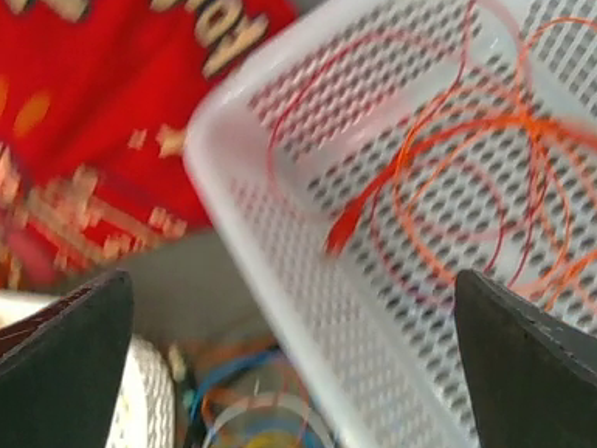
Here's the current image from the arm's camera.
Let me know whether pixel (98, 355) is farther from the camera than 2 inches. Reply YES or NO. YES
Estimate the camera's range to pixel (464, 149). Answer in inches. 16.7 inches
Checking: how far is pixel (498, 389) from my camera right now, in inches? 4.6 inches
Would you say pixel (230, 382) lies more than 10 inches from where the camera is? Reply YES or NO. YES
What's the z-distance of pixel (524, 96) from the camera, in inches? 16.5 inches
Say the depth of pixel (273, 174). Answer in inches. 16.6 inches
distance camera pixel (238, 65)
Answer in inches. 14.8 inches
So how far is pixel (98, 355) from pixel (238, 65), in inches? 11.1 inches
